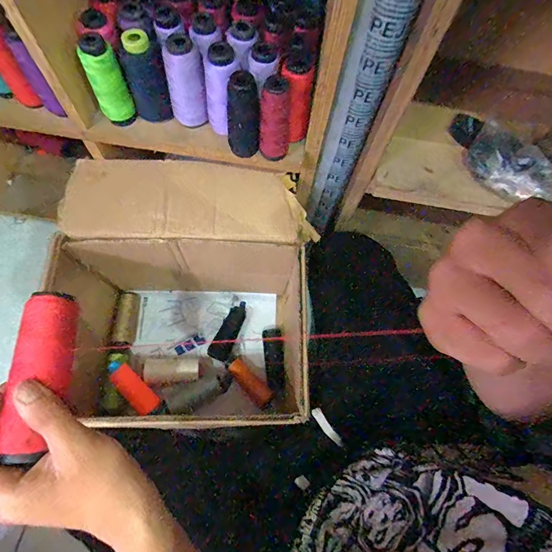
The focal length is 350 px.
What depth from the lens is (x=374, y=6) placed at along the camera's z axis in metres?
0.345

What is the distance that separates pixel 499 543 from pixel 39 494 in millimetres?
281

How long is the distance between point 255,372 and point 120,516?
1.625 feet

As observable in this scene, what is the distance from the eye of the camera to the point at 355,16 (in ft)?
1.164

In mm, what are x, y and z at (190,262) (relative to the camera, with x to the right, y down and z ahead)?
(-219, -33, 898)

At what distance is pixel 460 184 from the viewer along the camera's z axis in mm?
519

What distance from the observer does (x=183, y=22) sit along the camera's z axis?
1.466 feet

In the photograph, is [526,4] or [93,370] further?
[93,370]

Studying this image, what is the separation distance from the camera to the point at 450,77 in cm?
52.5

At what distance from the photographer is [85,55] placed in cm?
42.4

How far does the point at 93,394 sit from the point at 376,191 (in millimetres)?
587

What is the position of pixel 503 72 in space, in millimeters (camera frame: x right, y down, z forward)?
(276, -247, 428)

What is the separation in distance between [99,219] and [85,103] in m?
0.160

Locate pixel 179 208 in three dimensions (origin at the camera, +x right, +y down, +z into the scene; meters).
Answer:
(-0.150, -0.105, 0.549)

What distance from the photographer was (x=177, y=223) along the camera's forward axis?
0.544m

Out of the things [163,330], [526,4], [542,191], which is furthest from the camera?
[163,330]

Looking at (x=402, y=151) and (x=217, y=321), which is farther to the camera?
(x=217, y=321)

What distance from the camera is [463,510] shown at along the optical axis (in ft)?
0.804

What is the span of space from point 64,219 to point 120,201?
85mm

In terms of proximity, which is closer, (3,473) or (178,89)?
(3,473)

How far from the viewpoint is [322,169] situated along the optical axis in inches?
21.88

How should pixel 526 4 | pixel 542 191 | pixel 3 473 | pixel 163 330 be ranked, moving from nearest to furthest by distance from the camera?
1. pixel 3 473
2. pixel 526 4
3. pixel 542 191
4. pixel 163 330

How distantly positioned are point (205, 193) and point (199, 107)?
0.412ft
